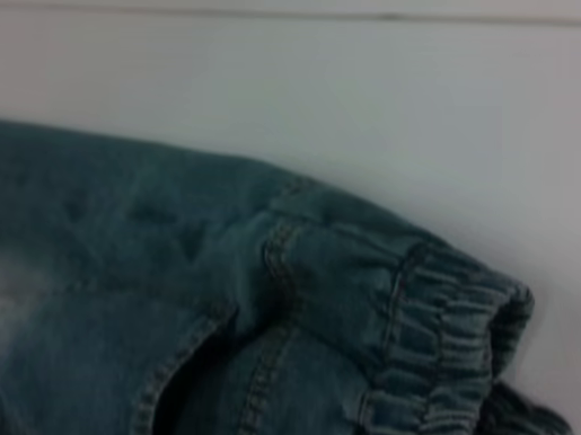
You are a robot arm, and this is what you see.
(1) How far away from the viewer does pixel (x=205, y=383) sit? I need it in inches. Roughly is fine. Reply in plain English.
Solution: The depth of pixel (x=205, y=383) is 12 inches.
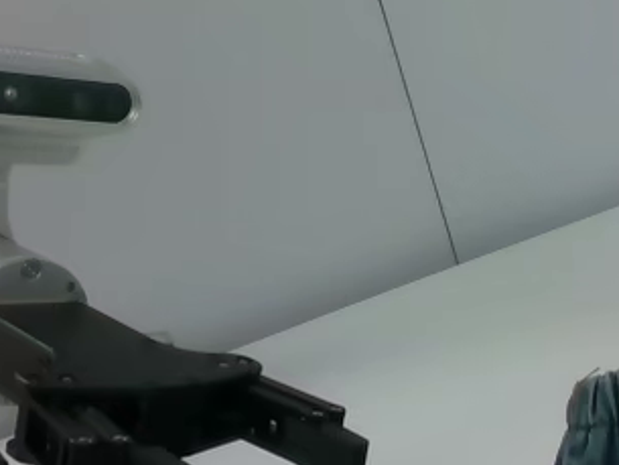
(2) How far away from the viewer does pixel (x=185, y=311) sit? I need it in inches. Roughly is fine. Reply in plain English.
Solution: The depth of pixel (x=185, y=311) is 34 inches.
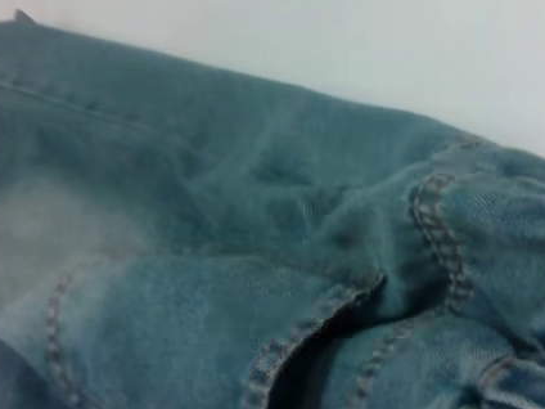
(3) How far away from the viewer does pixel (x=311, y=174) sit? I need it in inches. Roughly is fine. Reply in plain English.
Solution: The depth of pixel (x=311, y=174) is 14 inches.
